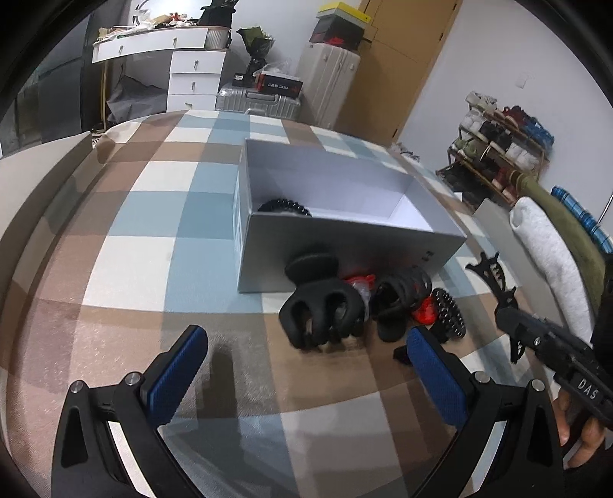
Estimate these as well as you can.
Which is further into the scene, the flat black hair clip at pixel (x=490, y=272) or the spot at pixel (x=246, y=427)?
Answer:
The flat black hair clip at pixel (x=490, y=272)
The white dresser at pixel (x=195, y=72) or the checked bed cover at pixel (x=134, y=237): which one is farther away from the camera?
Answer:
The white dresser
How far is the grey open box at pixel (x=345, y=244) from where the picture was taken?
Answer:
136 millimetres
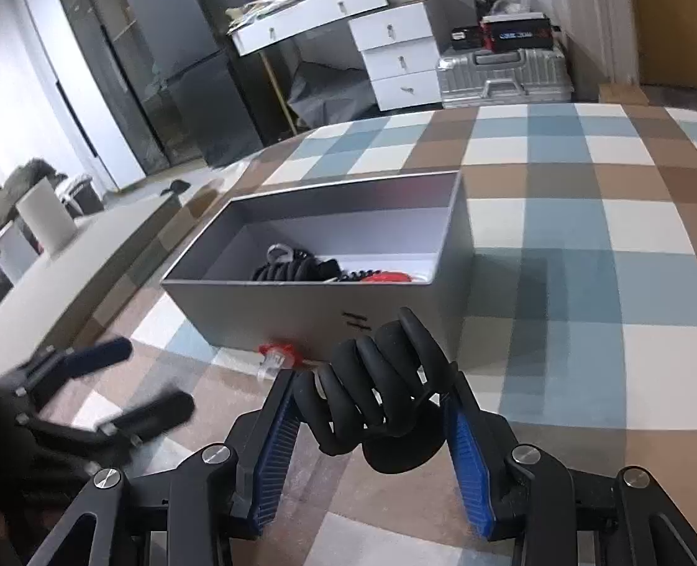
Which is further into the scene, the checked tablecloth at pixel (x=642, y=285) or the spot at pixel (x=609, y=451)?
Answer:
The checked tablecloth at pixel (x=642, y=285)
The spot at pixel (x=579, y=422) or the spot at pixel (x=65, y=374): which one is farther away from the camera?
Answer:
The spot at pixel (x=65, y=374)
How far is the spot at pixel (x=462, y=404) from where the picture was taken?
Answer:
92 millimetres
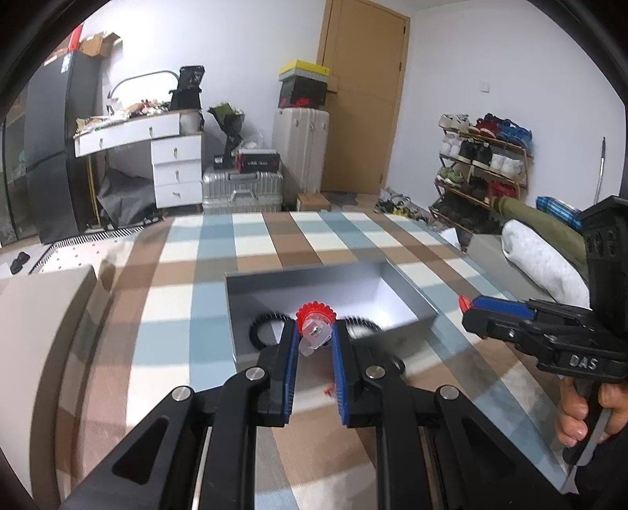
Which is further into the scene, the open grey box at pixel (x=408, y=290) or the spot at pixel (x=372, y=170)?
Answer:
The spot at pixel (x=372, y=170)
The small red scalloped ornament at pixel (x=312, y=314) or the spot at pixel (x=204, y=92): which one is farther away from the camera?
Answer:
The spot at pixel (x=204, y=92)
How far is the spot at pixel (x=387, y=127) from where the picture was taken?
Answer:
2017 millimetres
